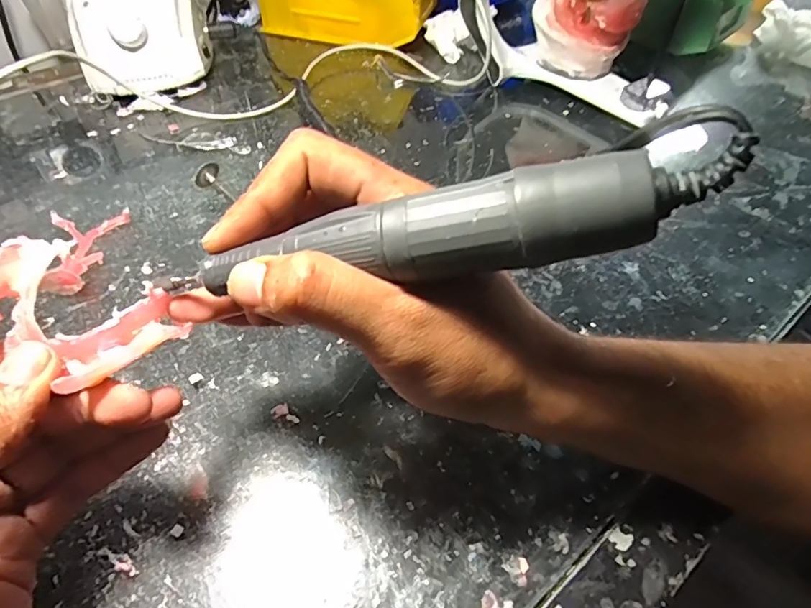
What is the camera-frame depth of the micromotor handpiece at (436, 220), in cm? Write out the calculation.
Opposite edges: (169, 293), (748, 125)
True size across the line of sight ≈ 18.2 cm
Size in pixels = √((748 - 169)² + (293 - 125)²) = 603 px
Focal length ≈ 510 px
Depth = focal length × true size / size in pixels = 510 × 18.2 / 603 = 15.4 cm
